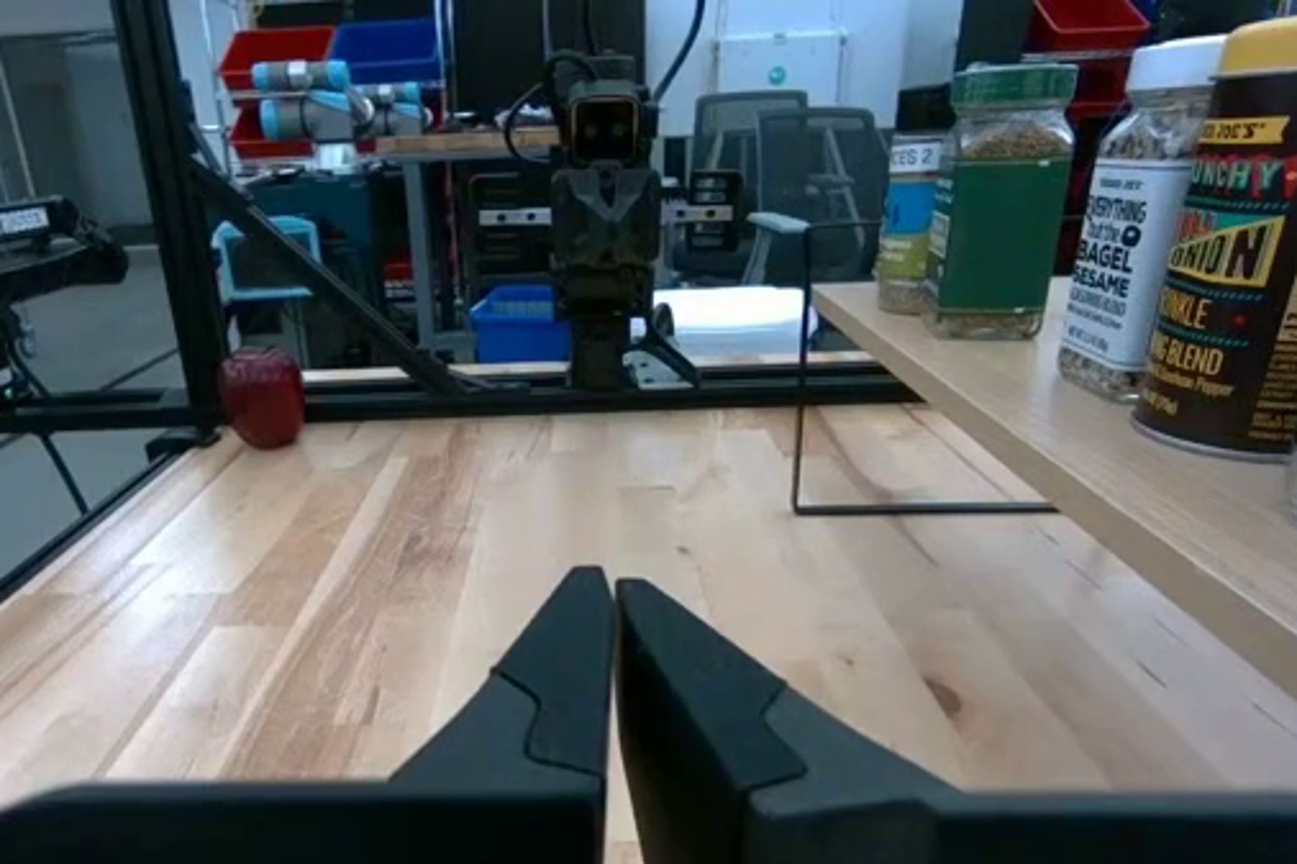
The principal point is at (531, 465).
where is the jar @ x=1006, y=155 relative to the camera? answer as x, y, z in centimetres, using x right, y down, z forward.
Answer: (18.7, -12.5, 32.9)
